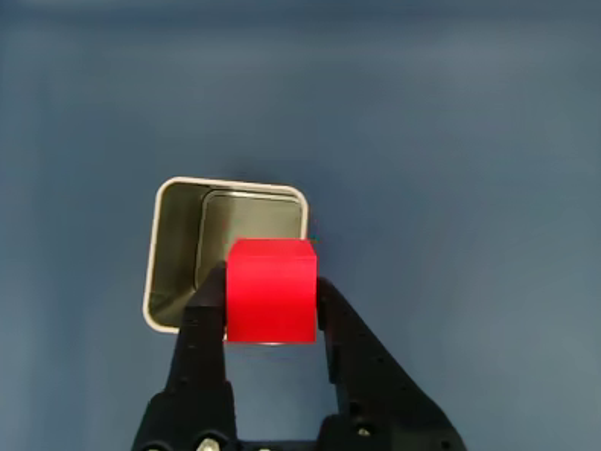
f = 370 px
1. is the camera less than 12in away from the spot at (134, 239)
yes
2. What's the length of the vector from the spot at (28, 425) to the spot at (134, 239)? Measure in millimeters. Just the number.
139
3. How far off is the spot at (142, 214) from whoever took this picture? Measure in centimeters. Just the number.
23.8
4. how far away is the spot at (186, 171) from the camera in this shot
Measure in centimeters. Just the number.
23.6
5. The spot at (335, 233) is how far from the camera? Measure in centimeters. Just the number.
23.8
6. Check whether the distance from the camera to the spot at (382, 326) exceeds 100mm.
yes
